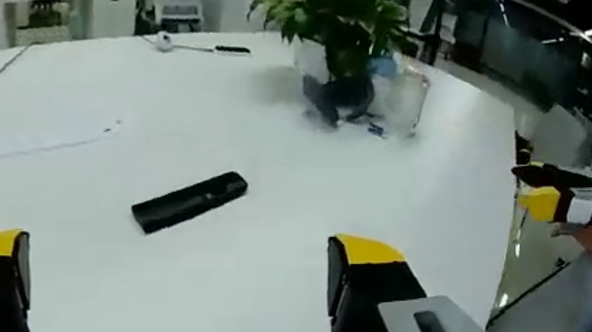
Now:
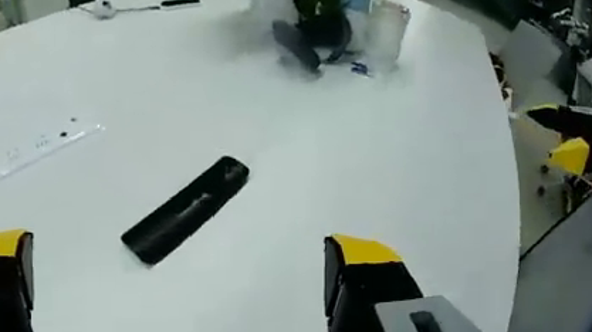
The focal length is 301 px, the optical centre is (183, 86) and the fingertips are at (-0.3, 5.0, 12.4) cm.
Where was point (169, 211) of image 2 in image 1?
[177, 198]
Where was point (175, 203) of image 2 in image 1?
[183, 193]
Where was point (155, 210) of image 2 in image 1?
[165, 196]
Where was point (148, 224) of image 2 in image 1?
[156, 204]
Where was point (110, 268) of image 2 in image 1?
[114, 235]
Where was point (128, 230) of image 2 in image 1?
[139, 203]
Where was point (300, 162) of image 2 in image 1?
[296, 191]
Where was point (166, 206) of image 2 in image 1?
[176, 194]
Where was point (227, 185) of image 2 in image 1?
[228, 192]
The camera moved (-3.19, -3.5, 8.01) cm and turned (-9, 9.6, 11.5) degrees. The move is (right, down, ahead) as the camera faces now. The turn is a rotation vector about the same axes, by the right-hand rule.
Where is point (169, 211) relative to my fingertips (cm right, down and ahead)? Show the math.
In image 1: (177, 198)
Lens distortion: small
Without the rotation = (177, 198) rotated by (9, -9.6, -11.5) degrees = (145, 152)
Shift in y = 152 - 211 = -59 px
Pixels from centre = 152 - 86 = 66 px
Depth = (focal length * move down - pixels from centre * move ahead) / shift = (301 * (-3.5) - 66 * 8.01) / (-59) = (-1053.5 - 528.66) / (-59) = -1582.16 / (-59) = 26.8 cm
Right of the camera ~ -1.3 cm
Down from the camera ~ 11.9 cm
From the fingertips = (right, down, depth) - fingertips = (-1.3, 11.9, 26.8) - (-0.3, 5.0, 12.4) = (-1.0, 6.9, 14.4) cm
If I closed now, would that point be between the fingertips? no
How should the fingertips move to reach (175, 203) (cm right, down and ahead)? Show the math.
In image 1: (183, 193)
Lens distortion: small
Without the rotation = (183, 193) rotated by (9, -9.6, -11.5) degrees = (150, 146)
Shift in y = 146 - 203 = -57 px
Pixels from centre = 146 - 86 = 60 px
Depth = (focal length * move down - pixels from centre * move ahead) / shift = (301 * (-3.5) - 60 * 8.01) / (-57) = (-1053.5 - 480.6) / (-57) = -1534.1 / (-57) = 26.9 cm
Right of the camera ~ -0.8 cm
Down from the camera ~ 11.0 cm
From the fingertips = (right, down, depth) - fingertips = (-0.8, 11.0, 26.9) - (-0.3, 5.0, 12.4) = (-0.5, 6.0, 14.5) cm
If I closed now, would that point be between the fingertips? no
